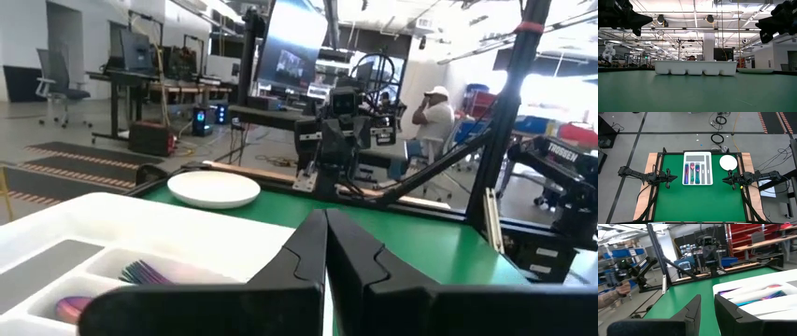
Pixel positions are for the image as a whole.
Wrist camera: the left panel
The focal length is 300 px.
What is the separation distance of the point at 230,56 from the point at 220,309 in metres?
6.014

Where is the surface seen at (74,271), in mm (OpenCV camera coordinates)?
(-236, 104, 310)

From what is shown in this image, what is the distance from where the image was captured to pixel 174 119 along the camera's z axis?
4.764 meters

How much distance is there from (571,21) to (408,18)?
2112 mm

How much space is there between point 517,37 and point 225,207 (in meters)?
0.706

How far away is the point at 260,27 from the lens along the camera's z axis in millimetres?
1291

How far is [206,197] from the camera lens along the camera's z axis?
0.615 m

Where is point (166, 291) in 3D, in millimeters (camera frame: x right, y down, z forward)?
(-15, 14, 35)

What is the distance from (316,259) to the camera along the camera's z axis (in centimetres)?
6.8

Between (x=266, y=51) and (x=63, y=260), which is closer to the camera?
(x=63, y=260)

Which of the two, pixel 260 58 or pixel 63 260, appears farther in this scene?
pixel 260 58

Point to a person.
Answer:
(434, 106)

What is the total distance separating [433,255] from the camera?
0.552 meters

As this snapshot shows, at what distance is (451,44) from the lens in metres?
4.906

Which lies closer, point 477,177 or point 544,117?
point 477,177

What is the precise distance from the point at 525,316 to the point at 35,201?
3069 millimetres

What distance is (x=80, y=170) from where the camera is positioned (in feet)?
9.811

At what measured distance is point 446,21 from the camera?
15.621 feet
